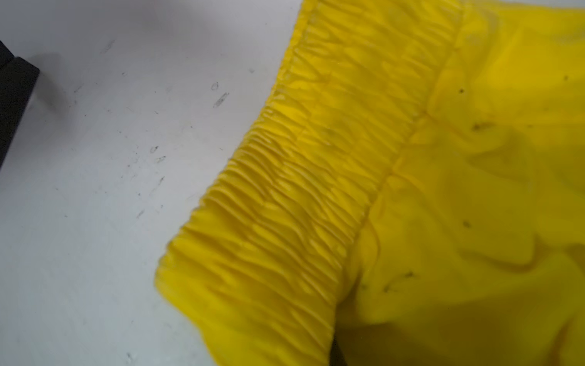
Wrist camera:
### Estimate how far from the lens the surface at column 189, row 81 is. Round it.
~15 cm.

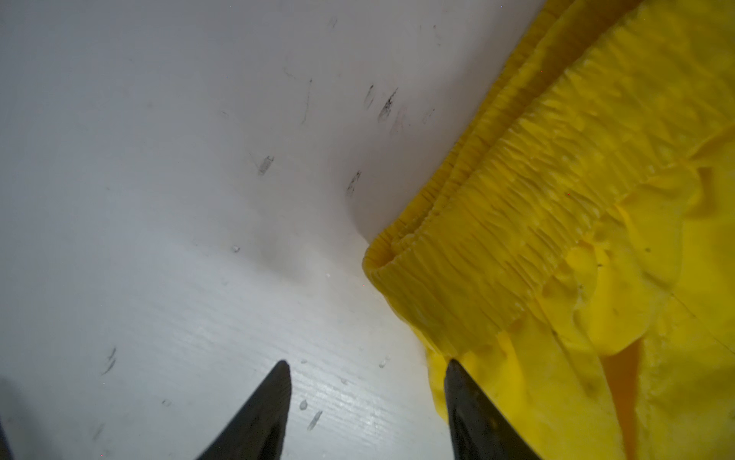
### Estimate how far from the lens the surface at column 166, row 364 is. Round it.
~12 cm.

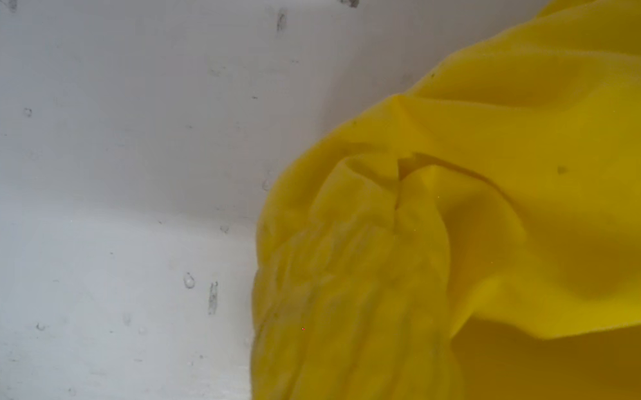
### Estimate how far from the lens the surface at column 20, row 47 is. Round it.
~16 cm.

